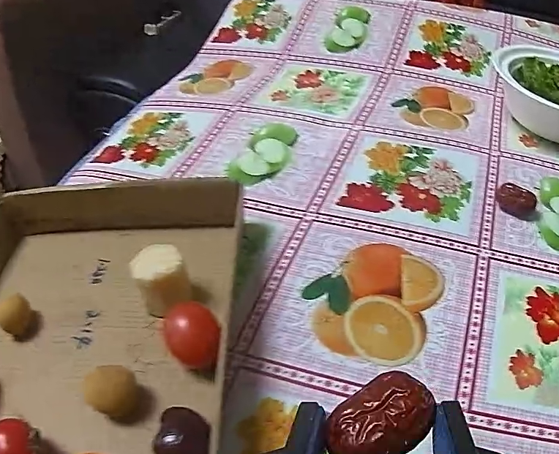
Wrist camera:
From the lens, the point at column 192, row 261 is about 29.2 centimetres away.
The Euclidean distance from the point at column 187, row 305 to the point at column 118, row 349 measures 5.6 centimetres.
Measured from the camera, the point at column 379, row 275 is 27.2 centimetres away.
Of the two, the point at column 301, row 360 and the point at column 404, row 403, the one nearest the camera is the point at column 404, row 403.
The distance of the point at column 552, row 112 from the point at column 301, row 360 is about 29.1 centimetres.
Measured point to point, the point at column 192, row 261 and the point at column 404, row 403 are 20.8 centimetres apart.
